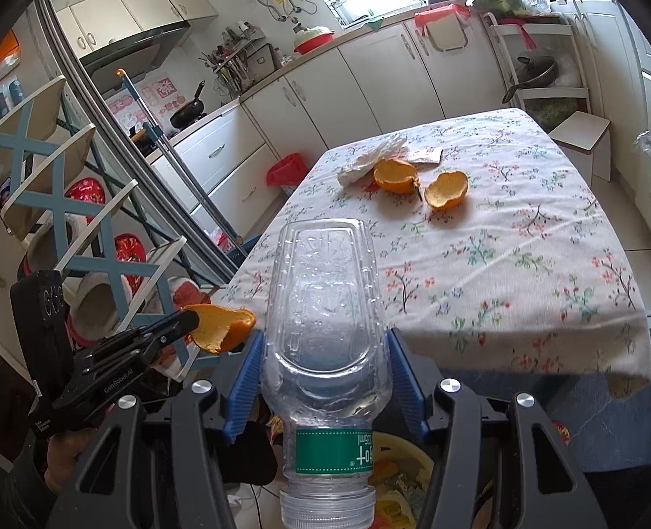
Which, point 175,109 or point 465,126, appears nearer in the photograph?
point 465,126

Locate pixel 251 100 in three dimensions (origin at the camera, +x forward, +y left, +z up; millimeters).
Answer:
(1407, 468, 1044)

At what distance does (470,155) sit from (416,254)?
0.22 metres

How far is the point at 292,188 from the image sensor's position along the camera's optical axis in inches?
62.33

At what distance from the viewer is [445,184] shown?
287mm

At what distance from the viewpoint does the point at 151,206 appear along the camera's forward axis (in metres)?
0.60

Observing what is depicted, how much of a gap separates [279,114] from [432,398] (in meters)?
1.71

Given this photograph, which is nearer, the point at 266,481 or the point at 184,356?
the point at 266,481

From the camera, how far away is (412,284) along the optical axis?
8.92 inches

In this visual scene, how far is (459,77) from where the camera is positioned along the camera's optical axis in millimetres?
904

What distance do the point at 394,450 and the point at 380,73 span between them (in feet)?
4.80

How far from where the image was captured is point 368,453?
3.26 inches

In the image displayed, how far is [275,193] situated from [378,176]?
1.43 meters

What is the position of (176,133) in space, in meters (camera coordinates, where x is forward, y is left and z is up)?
(1.544, 1.090, 0.967)

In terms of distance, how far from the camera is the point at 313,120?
4.625 feet

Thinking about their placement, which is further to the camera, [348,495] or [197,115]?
[197,115]

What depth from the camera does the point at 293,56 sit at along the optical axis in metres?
1.37
